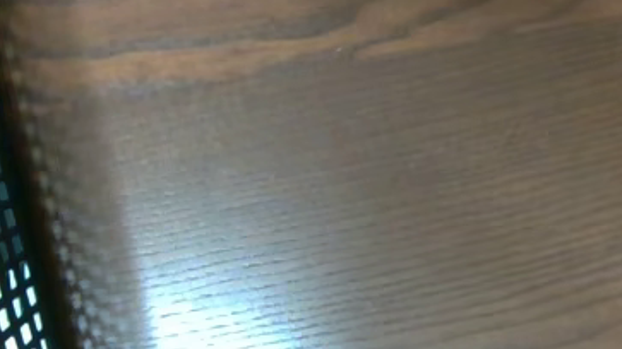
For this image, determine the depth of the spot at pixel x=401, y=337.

Roughly 28.5 cm

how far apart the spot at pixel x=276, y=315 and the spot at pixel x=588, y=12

Roughly 21.5 cm

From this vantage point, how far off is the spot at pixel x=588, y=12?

Roughly 27.0 cm

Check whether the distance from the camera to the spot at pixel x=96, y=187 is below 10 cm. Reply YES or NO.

NO

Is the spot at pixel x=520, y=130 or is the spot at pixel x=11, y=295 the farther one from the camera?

The spot at pixel x=520, y=130

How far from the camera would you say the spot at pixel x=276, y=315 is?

Roughly 28.1 cm

